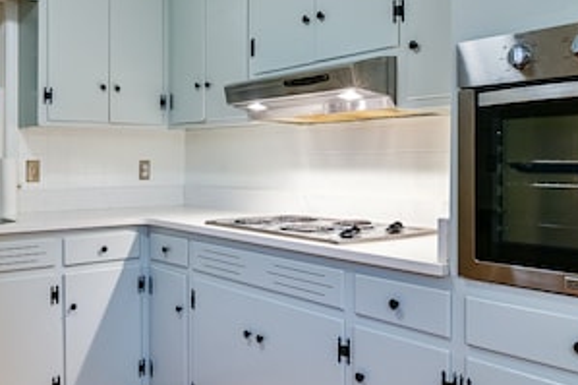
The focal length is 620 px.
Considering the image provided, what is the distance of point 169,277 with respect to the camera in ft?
9.45

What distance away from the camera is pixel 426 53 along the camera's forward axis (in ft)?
7.07

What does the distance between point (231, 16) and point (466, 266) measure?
176 centimetres

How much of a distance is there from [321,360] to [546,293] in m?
0.81

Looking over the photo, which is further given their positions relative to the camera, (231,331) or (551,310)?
(231,331)

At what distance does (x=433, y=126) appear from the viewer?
8.40ft

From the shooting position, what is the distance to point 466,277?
175 cm

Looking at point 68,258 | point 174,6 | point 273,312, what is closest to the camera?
point 273,312

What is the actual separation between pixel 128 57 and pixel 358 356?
6.69 feet

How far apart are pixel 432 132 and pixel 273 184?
931 mm

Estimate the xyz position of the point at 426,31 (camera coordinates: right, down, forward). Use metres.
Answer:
(0.45, -0.54, 2.15)

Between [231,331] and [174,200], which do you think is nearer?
[231,331]

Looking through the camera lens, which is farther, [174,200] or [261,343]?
[174,200]

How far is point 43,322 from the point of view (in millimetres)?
2688

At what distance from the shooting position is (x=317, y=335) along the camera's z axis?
7.05 ft

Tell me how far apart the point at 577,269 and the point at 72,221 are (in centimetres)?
208

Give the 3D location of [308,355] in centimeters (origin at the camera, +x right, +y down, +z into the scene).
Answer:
(6, 56, 219)

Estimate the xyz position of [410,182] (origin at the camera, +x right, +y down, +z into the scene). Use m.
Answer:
(0.48, -0.04, 2.64)

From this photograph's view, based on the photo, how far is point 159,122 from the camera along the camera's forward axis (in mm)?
3372

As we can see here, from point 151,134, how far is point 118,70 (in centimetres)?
55

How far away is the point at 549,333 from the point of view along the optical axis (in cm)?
159

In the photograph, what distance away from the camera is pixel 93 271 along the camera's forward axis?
2.83 metres

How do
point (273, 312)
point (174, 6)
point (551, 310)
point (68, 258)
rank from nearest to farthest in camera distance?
point (551, 310) → point (273, 312) → point (68, 258) → point (174, 6)
